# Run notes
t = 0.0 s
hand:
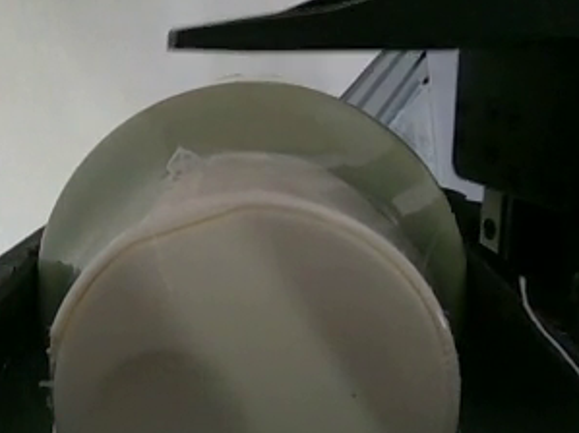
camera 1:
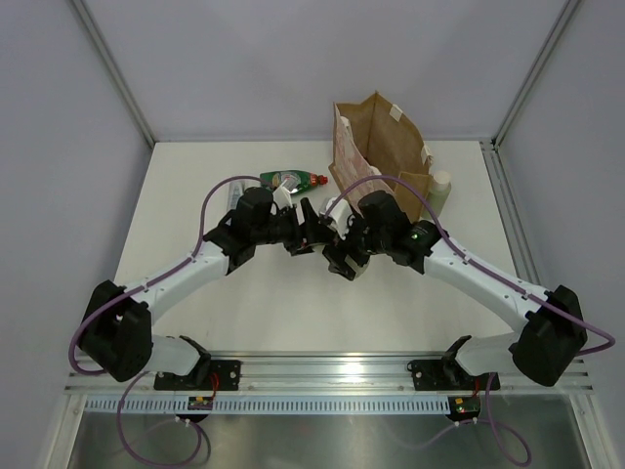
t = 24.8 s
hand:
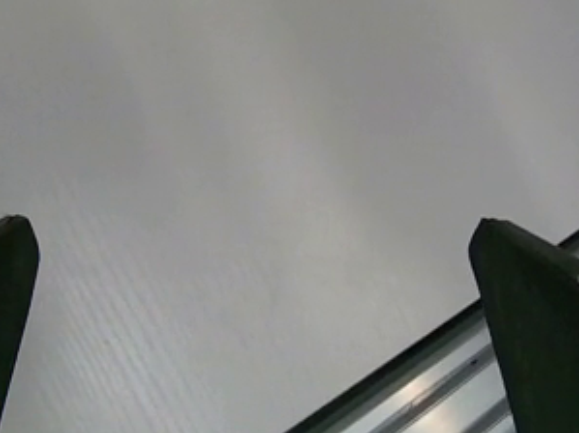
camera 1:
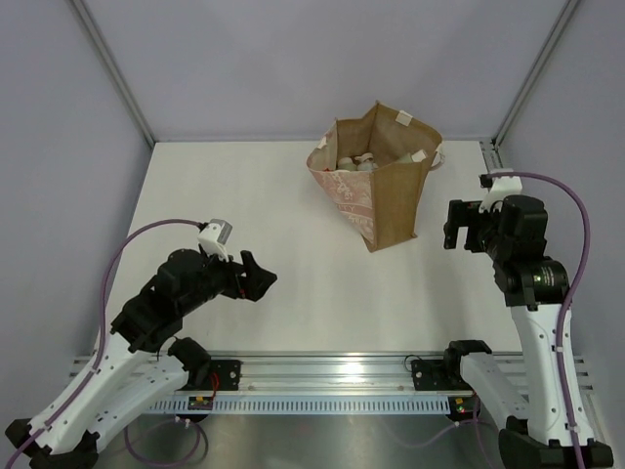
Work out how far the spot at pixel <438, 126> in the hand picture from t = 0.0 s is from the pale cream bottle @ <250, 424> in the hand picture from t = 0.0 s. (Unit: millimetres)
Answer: 774 mm
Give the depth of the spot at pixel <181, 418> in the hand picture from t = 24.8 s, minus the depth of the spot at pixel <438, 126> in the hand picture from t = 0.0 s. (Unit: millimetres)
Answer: -483 mm
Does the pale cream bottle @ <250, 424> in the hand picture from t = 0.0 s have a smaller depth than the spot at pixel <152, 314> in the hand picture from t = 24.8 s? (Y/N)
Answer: Y
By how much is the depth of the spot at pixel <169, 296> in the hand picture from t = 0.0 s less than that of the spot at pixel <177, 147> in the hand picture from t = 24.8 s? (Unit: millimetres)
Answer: 277 mm
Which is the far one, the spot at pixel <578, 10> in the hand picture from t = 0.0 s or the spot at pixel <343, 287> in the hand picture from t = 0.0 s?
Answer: The spot at pixel <578, 10> in the hand picture from t = 0.0 s
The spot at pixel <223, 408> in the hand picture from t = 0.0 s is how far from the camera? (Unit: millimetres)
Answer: 88 mm
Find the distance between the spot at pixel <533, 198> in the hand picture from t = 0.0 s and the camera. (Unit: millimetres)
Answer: 178 mm
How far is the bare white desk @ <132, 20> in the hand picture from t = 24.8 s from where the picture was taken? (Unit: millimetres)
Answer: 358 mm
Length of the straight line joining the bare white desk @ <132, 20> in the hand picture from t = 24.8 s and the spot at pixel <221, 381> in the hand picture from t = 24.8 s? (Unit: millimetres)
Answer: 178 mm
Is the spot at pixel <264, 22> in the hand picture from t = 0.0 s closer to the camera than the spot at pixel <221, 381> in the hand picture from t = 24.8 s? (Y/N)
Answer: Y
